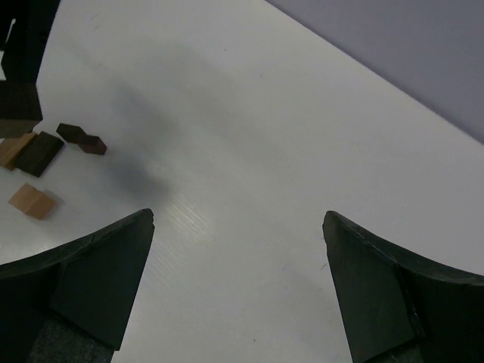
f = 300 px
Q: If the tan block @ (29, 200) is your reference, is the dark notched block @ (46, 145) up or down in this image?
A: up
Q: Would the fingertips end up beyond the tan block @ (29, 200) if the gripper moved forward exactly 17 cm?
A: Yes.
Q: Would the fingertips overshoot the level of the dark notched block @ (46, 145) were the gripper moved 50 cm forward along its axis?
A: Yes.
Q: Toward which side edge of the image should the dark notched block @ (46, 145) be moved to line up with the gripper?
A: right
